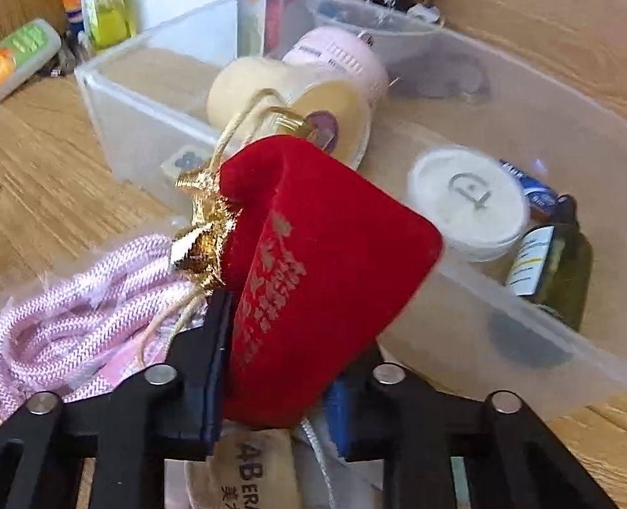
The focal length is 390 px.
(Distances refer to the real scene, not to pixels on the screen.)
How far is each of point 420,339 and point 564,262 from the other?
0.236ft

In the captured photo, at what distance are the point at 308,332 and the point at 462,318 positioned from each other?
2.26 inches

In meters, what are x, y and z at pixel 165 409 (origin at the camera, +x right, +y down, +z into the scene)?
(-0.029, 0.033, 0.072)

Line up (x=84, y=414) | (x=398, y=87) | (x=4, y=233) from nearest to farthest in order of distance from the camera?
(x=84, y=414) → (x=4, y=233) → (x=398, y=87)

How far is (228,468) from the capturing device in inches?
3.66

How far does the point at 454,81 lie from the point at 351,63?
0.07 m

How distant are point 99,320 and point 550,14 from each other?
1.206 feet

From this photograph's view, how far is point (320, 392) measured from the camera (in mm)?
88

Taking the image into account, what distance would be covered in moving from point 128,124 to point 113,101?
1.2cm

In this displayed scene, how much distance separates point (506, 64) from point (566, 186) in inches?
3.42

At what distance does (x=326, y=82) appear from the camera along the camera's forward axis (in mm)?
155

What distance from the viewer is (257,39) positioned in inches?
9.37

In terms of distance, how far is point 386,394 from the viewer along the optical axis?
0.08 m

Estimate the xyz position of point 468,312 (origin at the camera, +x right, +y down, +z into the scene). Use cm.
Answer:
(4.5, 1.8, 10.7)

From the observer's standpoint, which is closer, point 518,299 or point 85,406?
point 85,406

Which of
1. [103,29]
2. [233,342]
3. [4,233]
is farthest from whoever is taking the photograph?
[103,29]

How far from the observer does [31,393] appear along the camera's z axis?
117 millimetres

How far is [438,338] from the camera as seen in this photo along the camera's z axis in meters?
0.13

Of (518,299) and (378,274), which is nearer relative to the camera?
(378,274)

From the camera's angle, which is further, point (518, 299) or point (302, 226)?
point (518, 299)

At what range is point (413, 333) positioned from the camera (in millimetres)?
139

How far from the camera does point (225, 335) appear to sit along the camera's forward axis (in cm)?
9.3

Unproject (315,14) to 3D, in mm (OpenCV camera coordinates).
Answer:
(5, -159, 227)
